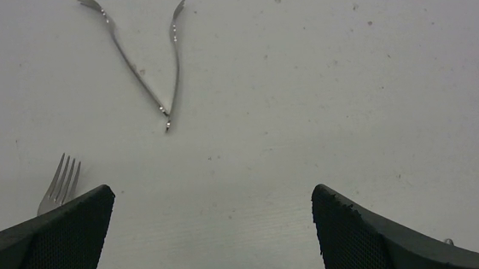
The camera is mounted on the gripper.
Does the TCP fall short of the fork at (59, 193) after 6 centimetres along its heading? Answer yes or no. -> yes
How far sideways must you move the gripper to be aligned with the fork at (59, 193), in centimeters? -> left 14.6 centimetres
